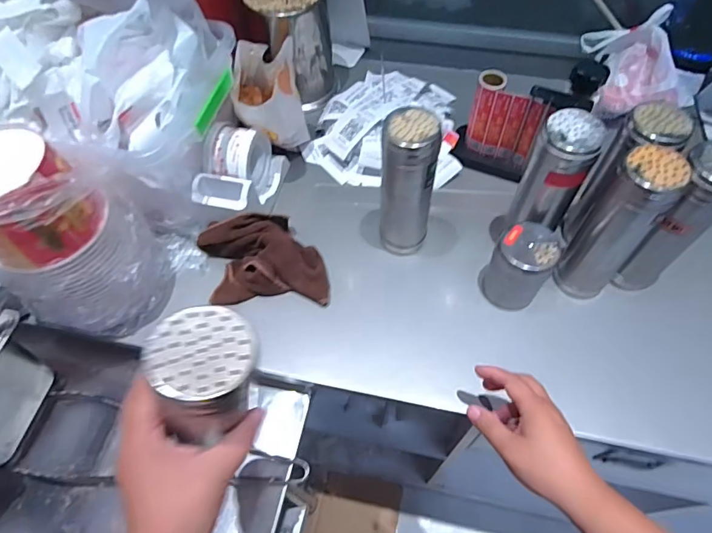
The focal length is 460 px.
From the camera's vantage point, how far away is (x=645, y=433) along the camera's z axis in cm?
68.3

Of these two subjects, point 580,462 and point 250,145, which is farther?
point 250,145

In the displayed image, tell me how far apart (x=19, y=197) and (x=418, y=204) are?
0.397m

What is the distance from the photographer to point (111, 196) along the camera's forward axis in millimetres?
525

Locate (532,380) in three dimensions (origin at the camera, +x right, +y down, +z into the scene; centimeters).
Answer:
(16.8, 10.9, 44.3)

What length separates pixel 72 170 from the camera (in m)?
0.451

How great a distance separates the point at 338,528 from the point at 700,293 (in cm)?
99.6

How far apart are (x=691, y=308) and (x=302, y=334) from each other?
1.731 ft

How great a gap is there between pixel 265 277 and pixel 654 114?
0.461 m

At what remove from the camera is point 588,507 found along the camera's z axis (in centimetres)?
35.8

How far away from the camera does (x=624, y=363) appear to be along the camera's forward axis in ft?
2.216

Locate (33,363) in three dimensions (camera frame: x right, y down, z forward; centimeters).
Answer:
(-39.2, 11.7, 56.3)

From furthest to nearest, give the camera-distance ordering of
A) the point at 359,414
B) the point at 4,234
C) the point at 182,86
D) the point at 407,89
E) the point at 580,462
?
1. the point at 359,414
2. the point at 407,89
3. the point at 182,86
4. the point at 4,234
5. the point at 580,462

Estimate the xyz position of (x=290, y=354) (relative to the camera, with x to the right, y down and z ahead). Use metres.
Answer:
(-0.083, 0.111, 0.588)

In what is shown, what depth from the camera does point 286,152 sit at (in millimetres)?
719

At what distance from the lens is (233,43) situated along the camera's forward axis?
609 millimetres

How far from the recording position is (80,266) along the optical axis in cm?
48.8

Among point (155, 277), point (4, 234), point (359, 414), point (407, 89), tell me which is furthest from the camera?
point (359, 414)

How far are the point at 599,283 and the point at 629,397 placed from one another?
0.769 ft

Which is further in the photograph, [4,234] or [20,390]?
[20,390]

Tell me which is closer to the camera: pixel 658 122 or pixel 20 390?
pixel 658 122

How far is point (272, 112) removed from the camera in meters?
0.608

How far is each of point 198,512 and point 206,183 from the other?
0.423m
